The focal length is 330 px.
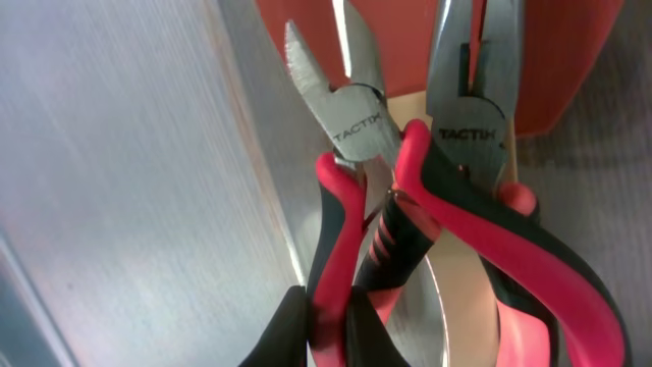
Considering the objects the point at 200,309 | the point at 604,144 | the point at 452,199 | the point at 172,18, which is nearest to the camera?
the point at 452,199

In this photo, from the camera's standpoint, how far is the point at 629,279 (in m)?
0.107

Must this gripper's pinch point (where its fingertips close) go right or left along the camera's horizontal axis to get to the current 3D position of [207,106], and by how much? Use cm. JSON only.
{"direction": "left", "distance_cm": 4.9}

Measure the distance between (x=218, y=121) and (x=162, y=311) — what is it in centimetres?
12.6

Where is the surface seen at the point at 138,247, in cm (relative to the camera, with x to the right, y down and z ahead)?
(-10.4, 3.6, 18.4)

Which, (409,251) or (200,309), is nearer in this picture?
(409,251)

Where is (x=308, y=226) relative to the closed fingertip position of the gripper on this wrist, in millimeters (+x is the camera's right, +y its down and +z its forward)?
(-6, -16, 48)

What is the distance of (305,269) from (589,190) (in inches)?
4.33

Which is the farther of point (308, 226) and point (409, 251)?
point (308, 226)

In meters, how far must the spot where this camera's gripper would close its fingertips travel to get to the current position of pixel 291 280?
0.063

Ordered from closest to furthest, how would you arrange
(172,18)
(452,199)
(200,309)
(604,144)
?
(452,199) < (604,144) < (172,18) < (200,309)

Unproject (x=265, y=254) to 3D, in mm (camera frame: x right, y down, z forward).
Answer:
(-27, 34, 155)

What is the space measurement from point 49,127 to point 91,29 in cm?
6.6

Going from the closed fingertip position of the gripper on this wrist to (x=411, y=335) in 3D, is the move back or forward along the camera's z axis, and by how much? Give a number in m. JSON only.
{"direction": "forward", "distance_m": 0.045}

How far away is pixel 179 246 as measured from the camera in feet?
0.567

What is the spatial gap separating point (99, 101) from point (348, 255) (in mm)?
151

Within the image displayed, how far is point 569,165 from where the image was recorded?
103mm

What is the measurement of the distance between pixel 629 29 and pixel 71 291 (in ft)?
1.008

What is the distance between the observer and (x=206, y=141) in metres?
0.146

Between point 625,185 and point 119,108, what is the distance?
20.2 cm

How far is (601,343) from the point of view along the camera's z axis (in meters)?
0.075

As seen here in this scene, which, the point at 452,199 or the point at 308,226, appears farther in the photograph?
the point at 308,226

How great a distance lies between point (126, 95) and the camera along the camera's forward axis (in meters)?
0.153

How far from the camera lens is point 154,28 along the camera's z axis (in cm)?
13.8

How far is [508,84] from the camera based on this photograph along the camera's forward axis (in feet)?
0.256

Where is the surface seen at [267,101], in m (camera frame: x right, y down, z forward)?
(-0.022, -0.032, 0.131)

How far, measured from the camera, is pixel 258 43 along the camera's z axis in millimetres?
124
